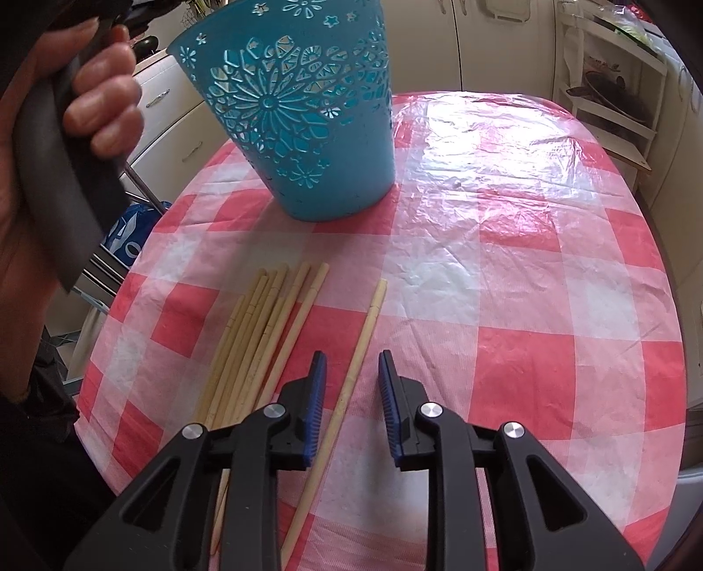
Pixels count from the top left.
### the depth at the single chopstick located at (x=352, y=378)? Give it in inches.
5.1 inches

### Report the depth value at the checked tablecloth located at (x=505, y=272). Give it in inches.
5.4 inches

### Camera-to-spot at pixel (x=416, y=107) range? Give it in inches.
10.1 inches

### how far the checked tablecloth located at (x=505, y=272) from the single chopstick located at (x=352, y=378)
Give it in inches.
4.0 inches

